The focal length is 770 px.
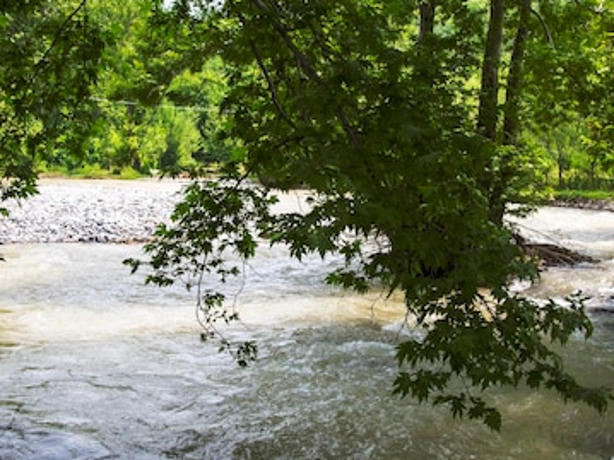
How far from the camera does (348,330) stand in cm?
1082

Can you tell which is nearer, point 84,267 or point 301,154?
point 301,154

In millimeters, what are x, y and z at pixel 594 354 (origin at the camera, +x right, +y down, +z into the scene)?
(3531, 1527, 9529)

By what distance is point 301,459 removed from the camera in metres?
6.34

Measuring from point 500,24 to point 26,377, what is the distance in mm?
9307

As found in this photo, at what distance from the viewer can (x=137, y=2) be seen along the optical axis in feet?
18.6

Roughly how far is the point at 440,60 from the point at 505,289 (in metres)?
1.35

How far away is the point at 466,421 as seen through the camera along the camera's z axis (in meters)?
7.10

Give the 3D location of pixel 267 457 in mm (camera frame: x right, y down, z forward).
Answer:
(-318, 1840, 6379)

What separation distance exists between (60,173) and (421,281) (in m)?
41.5

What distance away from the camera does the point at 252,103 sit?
432 cm

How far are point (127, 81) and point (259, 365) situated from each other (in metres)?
4.72

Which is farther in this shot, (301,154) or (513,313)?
(301,154)

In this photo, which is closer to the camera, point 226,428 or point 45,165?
point 45,165

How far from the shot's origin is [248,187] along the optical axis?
4.33 m

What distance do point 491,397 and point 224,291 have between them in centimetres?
666

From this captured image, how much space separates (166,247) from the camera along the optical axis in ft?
15.4

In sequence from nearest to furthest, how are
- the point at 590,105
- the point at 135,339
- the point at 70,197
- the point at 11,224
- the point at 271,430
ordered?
the point at 271,430, the point at 135,339, the point at 590,105, the point at 11,224, the point at 70,197

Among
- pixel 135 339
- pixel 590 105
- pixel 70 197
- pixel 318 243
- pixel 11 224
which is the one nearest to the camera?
pixel 318 243

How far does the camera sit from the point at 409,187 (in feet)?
11.2

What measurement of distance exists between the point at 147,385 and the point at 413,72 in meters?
5.50

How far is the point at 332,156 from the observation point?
315cm

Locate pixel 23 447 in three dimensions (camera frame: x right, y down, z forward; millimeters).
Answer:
(-2316, 1765, 6425)
